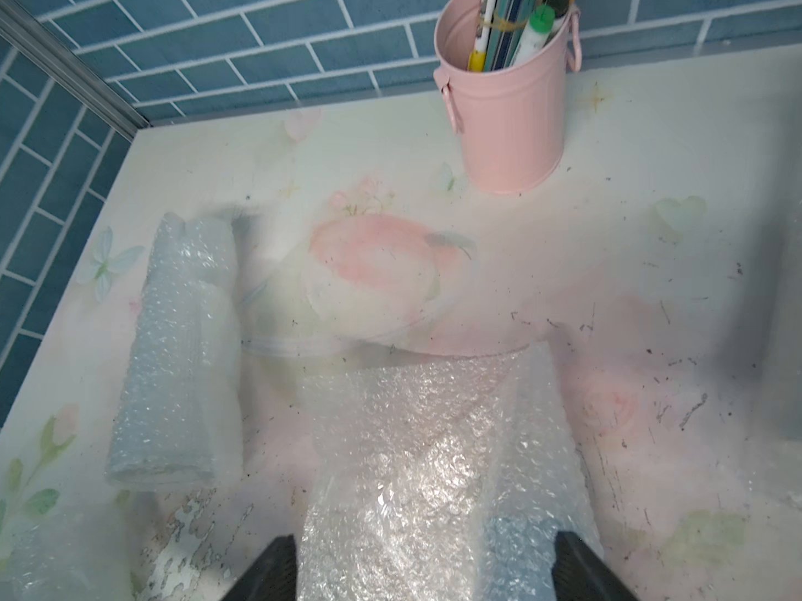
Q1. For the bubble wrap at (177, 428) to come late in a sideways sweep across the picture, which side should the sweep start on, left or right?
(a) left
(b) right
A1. b

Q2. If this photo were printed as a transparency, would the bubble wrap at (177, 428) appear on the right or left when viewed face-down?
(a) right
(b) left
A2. a

